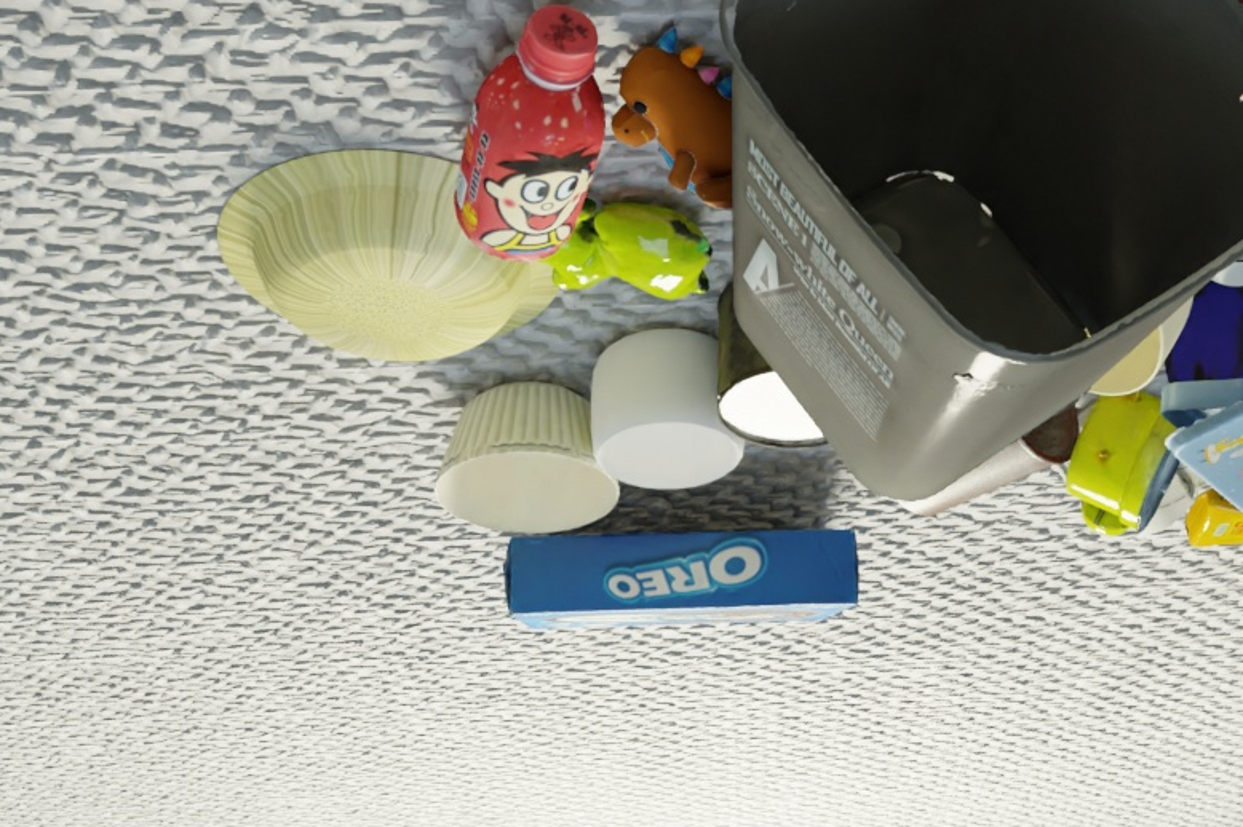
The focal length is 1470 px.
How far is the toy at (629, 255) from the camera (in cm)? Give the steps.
Endpoints: (546, 260), (705, 274)
True span ≈ 8.6 cm
Span in the image = sqrt((705 - 546)^2 + (274 - 260)^2) = 160 px
Depth = focal length * true span / span in the image = 1470 * 8.6 / 160 = 79.0 cm
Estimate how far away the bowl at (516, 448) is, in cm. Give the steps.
Endpoints: (435, 487), (620, 487)
True span ≈ 11.9 cm
Span in the image = 620 - 435 = 185 px
Depth = focal length * true span / span in the image = 1470 * 11.9 / 185 = 94.6 cm
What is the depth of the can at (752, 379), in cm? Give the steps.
Endpoints: (726, 284), (825, 444)
True span ≈ 10.9 cm
Span in the image = sqrt((825 - 726)^2 + (444 - 284)^2) = 188 px
Depth = focal length * true span / span in the image = 1470 * 10.9 / 188 = 85.2 cm
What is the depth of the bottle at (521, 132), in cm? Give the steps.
Endpoints: (568, 6), (503, 258)
True span ≈ 12.1 cm
Span in the image = sqrt((568 - 503)^2 + (258 - 6)^2) = 260 px
Depth = focal length * true span / span in the image = 1470 * 12.1 / 260 = 68.4 cm
